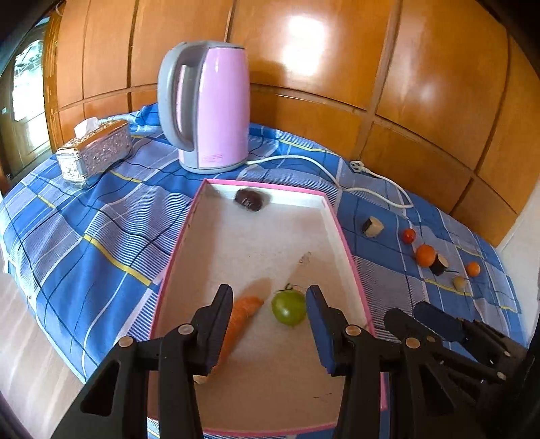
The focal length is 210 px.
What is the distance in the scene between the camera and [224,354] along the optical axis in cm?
15.0

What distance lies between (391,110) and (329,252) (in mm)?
405

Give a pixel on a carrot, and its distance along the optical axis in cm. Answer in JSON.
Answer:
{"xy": [238, 323], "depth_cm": 15.8}

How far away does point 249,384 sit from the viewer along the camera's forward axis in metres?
0.137

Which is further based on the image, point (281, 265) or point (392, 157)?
point (392, 157)

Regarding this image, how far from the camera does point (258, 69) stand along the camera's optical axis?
15.29 inches

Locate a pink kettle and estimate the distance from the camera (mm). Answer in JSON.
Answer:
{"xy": [216, 108], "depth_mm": 278}

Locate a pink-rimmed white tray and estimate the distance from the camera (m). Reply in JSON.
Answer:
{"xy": [338, 235], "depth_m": 0.250}

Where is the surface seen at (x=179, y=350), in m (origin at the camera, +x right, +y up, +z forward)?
(-0.032, -0.042, 0.062)

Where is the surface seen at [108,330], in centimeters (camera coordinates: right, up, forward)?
(-15.3, -9.1, 13.9)

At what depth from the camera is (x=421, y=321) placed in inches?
5.38

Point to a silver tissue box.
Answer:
(96, 152)

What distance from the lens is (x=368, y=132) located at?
1.405 ft

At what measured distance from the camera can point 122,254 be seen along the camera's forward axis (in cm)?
20.1

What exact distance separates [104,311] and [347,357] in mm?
215

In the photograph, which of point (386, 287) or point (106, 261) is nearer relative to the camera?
point (106, 261)

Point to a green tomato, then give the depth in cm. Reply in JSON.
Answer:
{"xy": [289, 307], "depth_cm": 16.7}

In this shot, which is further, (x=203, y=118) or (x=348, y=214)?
(x=348, y=214)

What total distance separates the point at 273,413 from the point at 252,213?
0.243 m

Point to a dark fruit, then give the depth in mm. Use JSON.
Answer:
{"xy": [251, 199], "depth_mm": 279}

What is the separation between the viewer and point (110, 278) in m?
0.177

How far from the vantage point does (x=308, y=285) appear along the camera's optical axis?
0.219 m

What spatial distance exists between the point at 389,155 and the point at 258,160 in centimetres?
34.1
